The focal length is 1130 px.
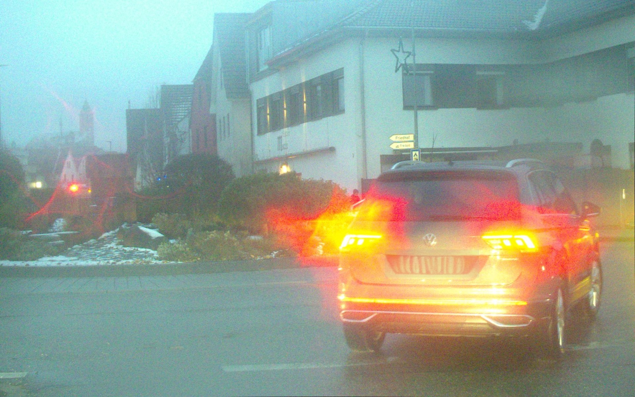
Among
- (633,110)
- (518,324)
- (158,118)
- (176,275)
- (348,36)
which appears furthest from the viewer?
(158,118)

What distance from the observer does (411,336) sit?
8.53m

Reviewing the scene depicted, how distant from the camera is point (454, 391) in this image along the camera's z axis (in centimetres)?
823

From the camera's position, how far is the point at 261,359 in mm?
9423

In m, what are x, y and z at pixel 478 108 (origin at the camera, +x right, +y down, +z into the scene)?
(6.23, -3.27, 43.44)

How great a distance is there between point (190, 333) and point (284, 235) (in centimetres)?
860

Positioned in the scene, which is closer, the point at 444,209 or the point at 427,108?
the point at 444,209

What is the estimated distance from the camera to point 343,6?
51.9 m

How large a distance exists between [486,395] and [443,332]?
1.97 ft

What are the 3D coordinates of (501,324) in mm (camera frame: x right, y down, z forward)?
(1374, 950, 8349)

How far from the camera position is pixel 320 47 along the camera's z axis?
4528cm

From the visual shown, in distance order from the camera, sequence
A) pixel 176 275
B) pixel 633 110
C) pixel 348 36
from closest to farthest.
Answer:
pixel 176 275 → pixel 633 110 → pixel 348 36

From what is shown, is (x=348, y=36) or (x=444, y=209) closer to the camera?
(x=444, y=209)

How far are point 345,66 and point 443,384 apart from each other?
119ft

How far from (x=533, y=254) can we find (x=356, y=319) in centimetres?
144

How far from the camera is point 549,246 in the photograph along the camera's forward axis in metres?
8.55

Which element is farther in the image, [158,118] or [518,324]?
[158,118]

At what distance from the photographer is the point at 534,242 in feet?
28.0

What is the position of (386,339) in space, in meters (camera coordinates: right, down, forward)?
(0.54, 1.09, 8.59)

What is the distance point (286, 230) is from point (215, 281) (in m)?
4.52

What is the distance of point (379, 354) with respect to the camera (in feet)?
28.7

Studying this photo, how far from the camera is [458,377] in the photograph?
8524 millimetres

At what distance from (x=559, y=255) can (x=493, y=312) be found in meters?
0.70
